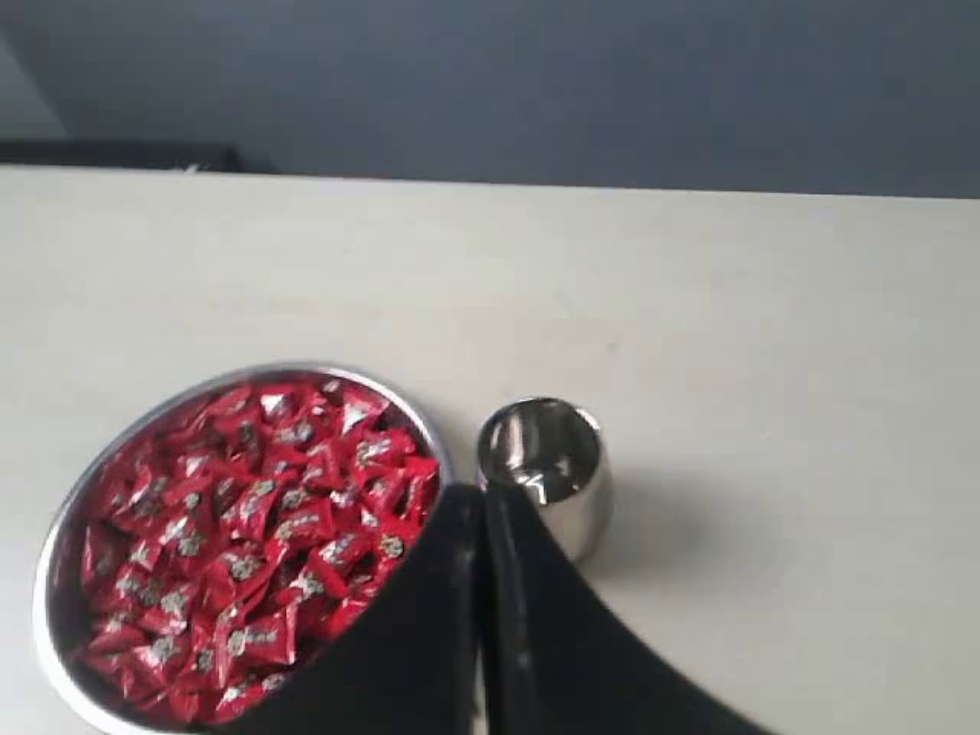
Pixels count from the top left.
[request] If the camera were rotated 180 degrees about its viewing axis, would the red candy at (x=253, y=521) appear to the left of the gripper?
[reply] no
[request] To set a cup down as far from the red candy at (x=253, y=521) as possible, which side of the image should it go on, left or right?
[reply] right
